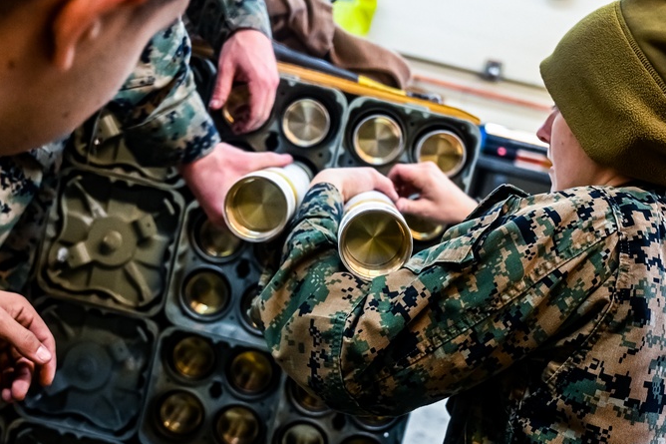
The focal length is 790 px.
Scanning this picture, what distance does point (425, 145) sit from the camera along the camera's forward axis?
198cm

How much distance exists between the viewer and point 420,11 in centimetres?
496

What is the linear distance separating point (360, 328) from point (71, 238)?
101 cm

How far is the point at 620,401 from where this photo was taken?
117 centimetres

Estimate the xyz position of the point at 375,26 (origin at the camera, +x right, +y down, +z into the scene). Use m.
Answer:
(0.26, -1.21, 4.96)

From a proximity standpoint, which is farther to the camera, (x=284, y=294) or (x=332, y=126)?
(x=332, y=126)

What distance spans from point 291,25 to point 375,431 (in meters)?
1.18

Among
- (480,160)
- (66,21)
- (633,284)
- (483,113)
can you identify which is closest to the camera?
(66,21)

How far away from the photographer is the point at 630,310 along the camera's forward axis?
3.81 feet

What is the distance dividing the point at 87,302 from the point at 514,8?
3.79 m

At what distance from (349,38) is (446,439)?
1393 mm

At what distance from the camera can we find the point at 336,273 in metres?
1.36

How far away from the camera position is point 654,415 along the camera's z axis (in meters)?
1.18

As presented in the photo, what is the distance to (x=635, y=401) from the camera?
1.17 metres

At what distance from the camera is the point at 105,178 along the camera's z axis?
1.98 meters

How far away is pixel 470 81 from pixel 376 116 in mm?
3198

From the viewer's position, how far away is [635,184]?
1.32 metres

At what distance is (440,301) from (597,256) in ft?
0.78

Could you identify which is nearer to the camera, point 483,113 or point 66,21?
point 66,21

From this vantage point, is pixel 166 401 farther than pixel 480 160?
No

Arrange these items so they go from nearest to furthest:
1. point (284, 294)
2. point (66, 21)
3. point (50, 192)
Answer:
point (66, 21) < point (284, 294) < point (50, 192)

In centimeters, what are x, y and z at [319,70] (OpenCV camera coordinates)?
(-4, -42, 219)

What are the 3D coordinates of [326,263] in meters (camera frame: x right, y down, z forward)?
(-0.01, 0.07, 1.39)
